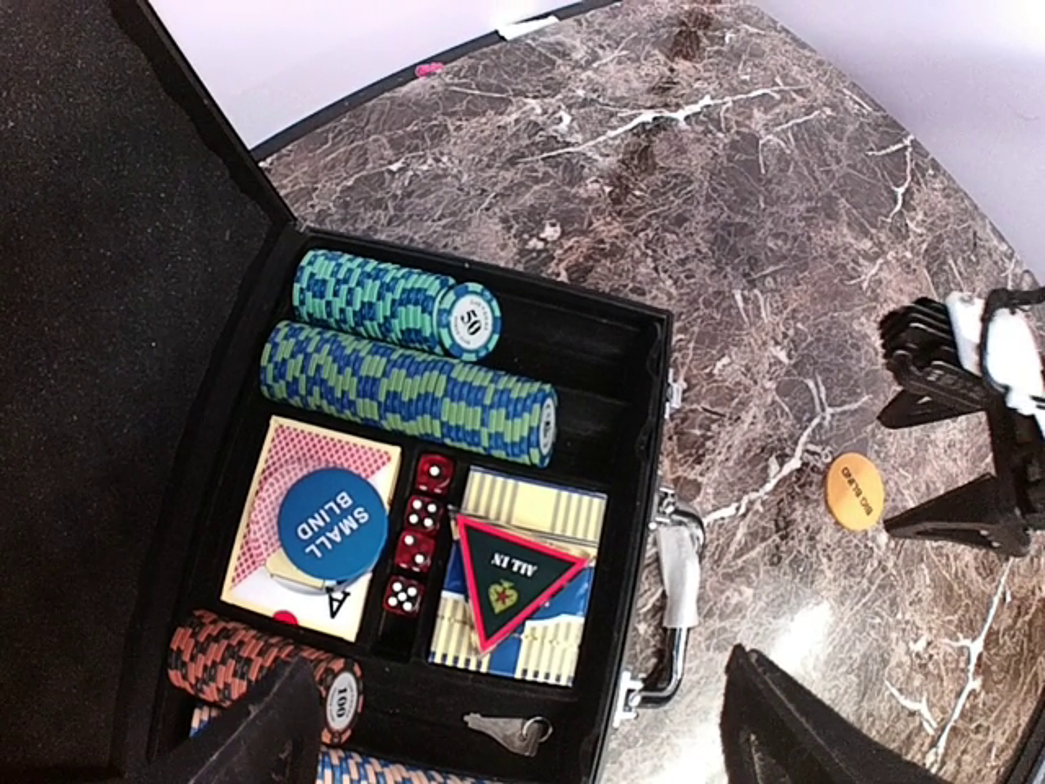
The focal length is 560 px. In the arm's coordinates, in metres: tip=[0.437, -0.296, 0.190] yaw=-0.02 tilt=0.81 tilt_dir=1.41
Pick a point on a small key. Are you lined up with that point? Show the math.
Small key: at (520, 735)
Spot straight below the gripper: (473, 644)
Error right in the picture ≈ 0.022 m
Error up in the picture ≈ -0.048 m
Picture right, in the arm's axes = (cos(yaw), sin(yaw)) = (cos(-0.02), sin(-0.02)) = (1.000, -0.020)
Picture up, in the arm's axes = (-sin(yaw), cos(yaw)) = (0.020, 1.000)
Move = error right × picture right + error up × picture up = 0.022 × (1.000, -0.020) + (-0.048) × (0.020, 1.000) = (0.021, -0.048) m
New position = tip + move = (0.437, -0.296) + (0.021, -0.048) = (0.458, -0.344) m
Length of the move = √(0.021² + (-0.048)²) = 0.052 m
Lined up (within 0.02 m)? 0.052 ≥ 0.02, so no
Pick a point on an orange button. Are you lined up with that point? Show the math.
Orange button: at (854, 481)
Spot straight below the gripper: (473, 644)
Error right in the picture ≈ 0.236 m
Error up in the picture ≈ 0.075 m
Picture right, in the arm's axes = (cos(yaw), sin(yaw)) = (cos(-0.02), sin(-0.02)) = (1.000, -0.020)
Picture up, in the arm's axes = (-sin(yaw), cos(yaw)) = (0.020, 1.000)
Move = error right × picture right + error up × picture up = 0.236 × (1.000, -0.020) + 0.075 × (0.020, 1.000) = (0.237, 0.070) m
New position = tip + move = (0.437, -0.296) + (0.237, 0.070) = (0.674, -0.226) m
Length of the move = √(0.237² + 0.070²) = 0.247 m
Lined up (within 0.02 m)? 0.247 ≥ 0.02, so no
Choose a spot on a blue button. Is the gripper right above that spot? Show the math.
Blue button: at (332, 513)
Spot straight below the gripper: (473, 644)
Error right in the picture ≈ -0.061 m
Error up in the picture ≈ 0.053 m
Picture right, in the arm's axes = (cos(yaw), sin(yaw)) = (cos(-0.02), sin(-0.02)) = (1.000, -0.020)
Picture up, in the arm's axes = (-sin(yaw), cos(yaw)) = (0.020, 1.000)
Move = error right × picture right + error up × picture up = -0.061 × (1.000, -0.020) + 0.053 × (0.020, 1.000) = (-0.060, 0.054) m
New position = tip + move = (0.437, -0.296) + (-0.060, 0.054) = (0.377, -0.242) m
Length of the move = √((-0.060)² + 0.054²) = 0.081 m
Lined up (within 0.02 m)? 0.081 ≥ 0.02, so no
